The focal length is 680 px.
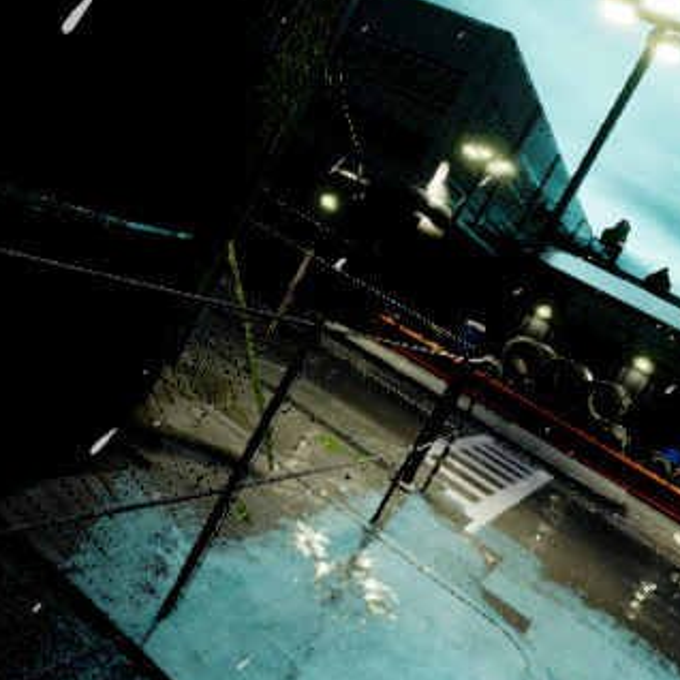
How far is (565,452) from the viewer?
28.4 m

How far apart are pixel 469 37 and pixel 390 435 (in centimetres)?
2204

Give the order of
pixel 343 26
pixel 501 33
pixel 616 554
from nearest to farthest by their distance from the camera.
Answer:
pixel 343 26
pixel 616 554
pixel 501 33

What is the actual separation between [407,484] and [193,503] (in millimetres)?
6052

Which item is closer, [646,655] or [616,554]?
[646,655]

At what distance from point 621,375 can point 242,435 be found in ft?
98.0

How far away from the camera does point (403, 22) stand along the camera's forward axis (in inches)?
1302

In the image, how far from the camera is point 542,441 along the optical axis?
93.2 ft

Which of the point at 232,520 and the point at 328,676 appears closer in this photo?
the point at 328,676

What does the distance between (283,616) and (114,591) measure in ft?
5.77

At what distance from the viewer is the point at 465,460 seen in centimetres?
1903

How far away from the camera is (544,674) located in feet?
27.7

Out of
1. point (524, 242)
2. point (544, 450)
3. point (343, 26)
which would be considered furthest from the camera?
point (524, 242)

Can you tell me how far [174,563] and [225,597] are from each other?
24.8 inches

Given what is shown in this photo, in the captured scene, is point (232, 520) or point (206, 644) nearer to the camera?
point (206, 644)

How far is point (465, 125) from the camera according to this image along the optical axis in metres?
31.2

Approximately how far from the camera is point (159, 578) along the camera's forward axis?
6.59 metres

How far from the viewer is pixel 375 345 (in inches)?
1198

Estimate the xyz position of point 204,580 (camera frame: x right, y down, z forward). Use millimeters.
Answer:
(-1348, 2429, 6912)

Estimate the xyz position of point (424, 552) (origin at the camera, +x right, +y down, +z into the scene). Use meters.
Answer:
(1.38, 3.43, 10.83)

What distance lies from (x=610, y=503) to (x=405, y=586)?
1682cm

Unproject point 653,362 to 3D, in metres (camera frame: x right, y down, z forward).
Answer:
(16.72, 1.23, 35.38)

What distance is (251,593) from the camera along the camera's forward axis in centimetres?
709
